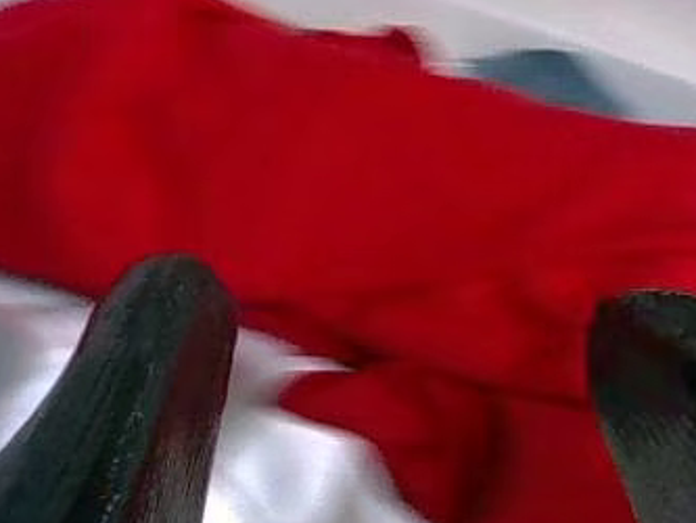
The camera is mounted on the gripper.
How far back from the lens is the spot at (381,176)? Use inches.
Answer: Depth: 8.3 in.
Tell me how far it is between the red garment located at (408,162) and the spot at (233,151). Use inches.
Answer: Best guess: 1.7 in.
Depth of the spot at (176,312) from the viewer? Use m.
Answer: Roughly 0.083 m from the viewpoint.
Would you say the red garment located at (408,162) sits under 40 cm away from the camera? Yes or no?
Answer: yes
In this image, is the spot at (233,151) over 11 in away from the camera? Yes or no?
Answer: no
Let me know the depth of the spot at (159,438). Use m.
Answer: About 0.069 m from the camera.
